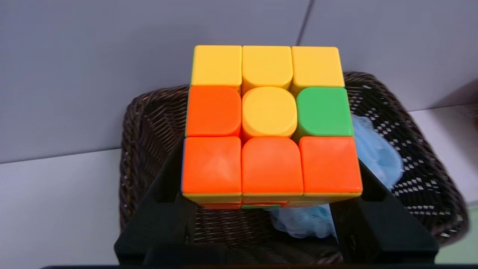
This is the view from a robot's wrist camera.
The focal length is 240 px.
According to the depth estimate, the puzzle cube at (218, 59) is 9.2 centimetres from the camera.
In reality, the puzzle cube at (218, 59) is 1.8 centimetres wide.
